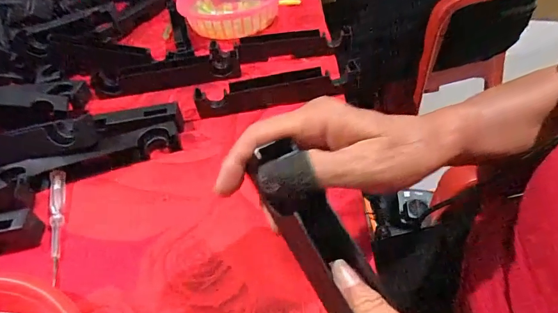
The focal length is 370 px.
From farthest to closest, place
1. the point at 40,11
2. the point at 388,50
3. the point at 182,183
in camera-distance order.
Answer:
the point at 388,50, the point at 40,11, the point at 182,183

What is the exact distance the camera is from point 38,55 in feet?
1.614

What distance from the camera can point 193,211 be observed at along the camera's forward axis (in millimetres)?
351

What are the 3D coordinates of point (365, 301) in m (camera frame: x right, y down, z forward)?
(0.045, 0.075, 0.192)

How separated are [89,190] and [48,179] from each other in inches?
1.81

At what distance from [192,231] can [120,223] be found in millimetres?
73

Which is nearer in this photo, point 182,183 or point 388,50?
point 182,183

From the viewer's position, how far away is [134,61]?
20.03 inches

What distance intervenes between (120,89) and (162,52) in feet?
0.383

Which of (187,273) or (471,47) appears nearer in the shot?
(187,273)

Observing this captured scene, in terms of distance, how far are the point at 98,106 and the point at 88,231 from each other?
0.691 ft

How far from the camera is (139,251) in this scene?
12.93 inches

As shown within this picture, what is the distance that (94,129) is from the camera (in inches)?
16.32

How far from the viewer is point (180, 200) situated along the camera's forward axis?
36.1cm

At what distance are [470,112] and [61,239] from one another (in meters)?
0.361

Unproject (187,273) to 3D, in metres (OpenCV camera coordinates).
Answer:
(-0.076, 0.097, 0.308)

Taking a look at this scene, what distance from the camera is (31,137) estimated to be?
1.255ft

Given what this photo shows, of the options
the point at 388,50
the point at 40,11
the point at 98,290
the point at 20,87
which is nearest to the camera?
the point at 98,290

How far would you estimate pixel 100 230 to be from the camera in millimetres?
344

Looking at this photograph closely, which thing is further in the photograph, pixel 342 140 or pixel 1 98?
pixel 1 98

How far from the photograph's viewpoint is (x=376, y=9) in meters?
0.695

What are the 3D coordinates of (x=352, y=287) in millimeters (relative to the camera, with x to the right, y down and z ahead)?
(39, 70, 200)

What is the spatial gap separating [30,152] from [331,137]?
1.083 feet
